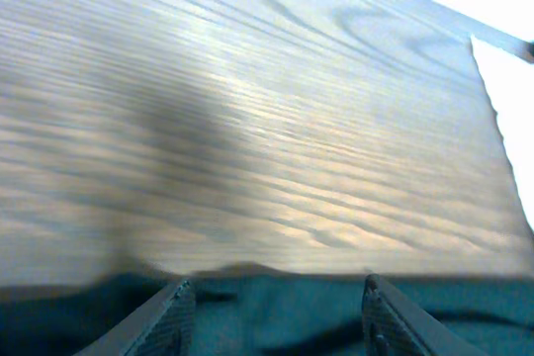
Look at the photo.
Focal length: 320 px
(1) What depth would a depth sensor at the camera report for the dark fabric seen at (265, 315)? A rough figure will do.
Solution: 8 inches
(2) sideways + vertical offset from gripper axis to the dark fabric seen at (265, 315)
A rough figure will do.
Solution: left: 0 inches, down: 4 inches
